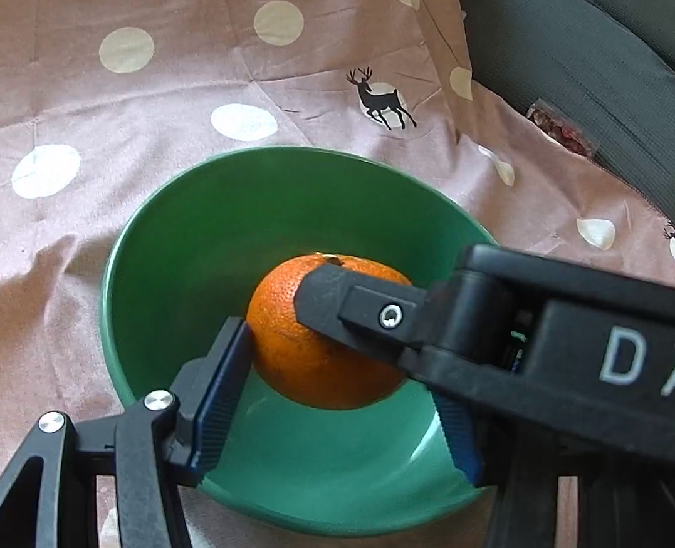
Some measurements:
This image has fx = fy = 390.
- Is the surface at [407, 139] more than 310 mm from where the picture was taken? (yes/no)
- Yes.
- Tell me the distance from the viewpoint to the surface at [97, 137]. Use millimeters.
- 285 mm.
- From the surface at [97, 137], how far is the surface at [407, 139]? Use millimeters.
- 344 mm.
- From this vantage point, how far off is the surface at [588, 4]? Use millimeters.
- 490 mm.
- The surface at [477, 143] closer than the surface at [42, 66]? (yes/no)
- No.
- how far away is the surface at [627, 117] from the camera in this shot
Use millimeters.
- 452 mm.
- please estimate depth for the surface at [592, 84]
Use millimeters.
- 474 mm.
